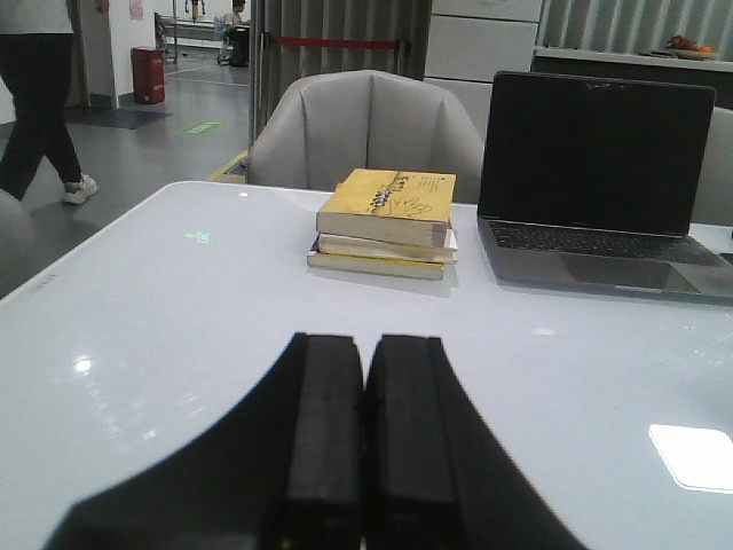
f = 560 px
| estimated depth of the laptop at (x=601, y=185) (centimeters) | 79.5 |
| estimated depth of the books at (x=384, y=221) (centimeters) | 60.9 |
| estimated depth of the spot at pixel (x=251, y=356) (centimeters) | 45.8 |
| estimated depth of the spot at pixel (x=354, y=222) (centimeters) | 61.5 |
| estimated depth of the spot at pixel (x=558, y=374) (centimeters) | 46.8 |
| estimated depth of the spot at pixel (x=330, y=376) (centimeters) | 9.9 |
